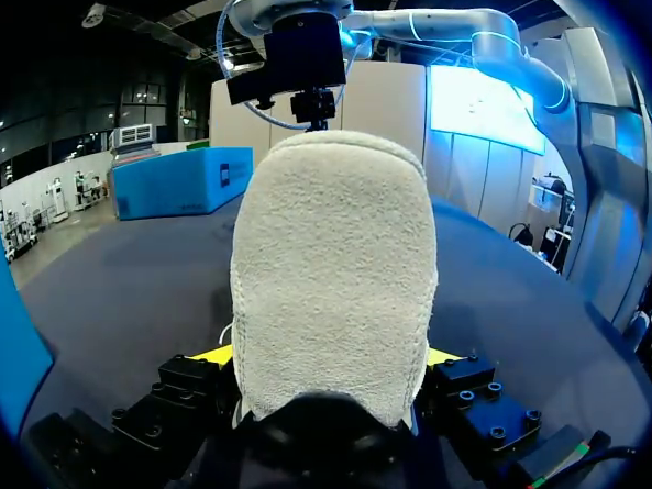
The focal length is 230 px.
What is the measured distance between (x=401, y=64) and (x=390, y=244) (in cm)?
246.8

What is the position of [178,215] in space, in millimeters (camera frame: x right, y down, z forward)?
(-329, -68, 444)

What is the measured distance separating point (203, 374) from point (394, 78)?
2442 mm

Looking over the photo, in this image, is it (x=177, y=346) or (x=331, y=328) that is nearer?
(x=331, y=328)

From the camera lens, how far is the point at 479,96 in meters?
1.299

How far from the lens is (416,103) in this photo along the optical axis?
1.775 metres

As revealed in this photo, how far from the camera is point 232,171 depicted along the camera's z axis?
0.558m

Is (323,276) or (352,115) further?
(352,115)

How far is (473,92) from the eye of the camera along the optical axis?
1331mm

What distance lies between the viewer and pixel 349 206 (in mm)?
69

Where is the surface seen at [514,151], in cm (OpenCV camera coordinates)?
(204.8, -106.6, 177.2)

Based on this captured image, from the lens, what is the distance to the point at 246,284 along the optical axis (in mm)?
74

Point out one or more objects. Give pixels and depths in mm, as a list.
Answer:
- shoe (332, 279): 70 mm

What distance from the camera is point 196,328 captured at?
0.152m

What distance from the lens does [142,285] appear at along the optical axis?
19.5cm

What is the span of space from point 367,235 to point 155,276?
0.839 ft

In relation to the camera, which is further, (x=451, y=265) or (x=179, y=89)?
(x=179, y=89)

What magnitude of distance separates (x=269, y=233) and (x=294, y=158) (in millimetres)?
25
